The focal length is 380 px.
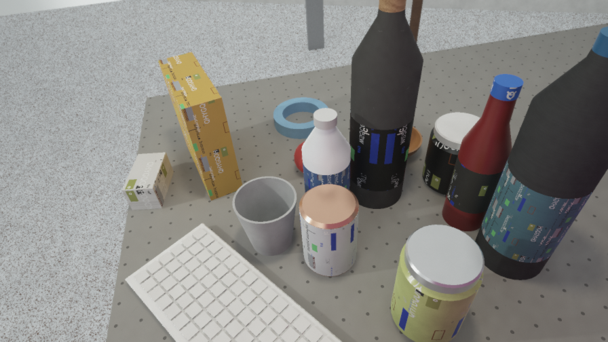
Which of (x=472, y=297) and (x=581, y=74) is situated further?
(x=472, y=297)

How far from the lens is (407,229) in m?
0.57

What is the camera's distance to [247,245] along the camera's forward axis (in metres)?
0.56

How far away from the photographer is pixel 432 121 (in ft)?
2.50

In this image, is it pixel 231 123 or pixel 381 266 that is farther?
pixel 231 123

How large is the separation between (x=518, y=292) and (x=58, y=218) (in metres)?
2.05

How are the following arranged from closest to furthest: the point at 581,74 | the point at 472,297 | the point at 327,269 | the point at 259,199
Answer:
the point at 581,74 → the point at 472,297 → the point at 327,269 → the point at 259,199

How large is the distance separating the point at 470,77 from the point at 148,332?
32.24 inches

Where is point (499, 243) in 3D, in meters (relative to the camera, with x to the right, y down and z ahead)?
(0.244, 0.091, 0.476)

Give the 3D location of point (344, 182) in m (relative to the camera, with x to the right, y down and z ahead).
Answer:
(0.056, 0.017, 0.530)

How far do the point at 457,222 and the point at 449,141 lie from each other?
11.9 cm

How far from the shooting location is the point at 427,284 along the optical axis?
1.206ft

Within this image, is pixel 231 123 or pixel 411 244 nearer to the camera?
pixel 411 244

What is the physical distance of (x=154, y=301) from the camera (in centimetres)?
49.0

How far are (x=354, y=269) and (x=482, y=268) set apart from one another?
0.624 feet

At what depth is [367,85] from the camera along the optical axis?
0.46m

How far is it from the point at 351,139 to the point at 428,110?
0.32 metres

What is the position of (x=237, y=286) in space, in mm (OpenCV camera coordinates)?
(-87, 150, 496)

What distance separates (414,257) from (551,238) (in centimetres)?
18.2

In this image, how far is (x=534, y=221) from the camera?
0.42 m

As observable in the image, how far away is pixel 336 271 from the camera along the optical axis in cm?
50.5

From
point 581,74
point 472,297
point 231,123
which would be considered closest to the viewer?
point 581,74

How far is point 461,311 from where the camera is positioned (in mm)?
387
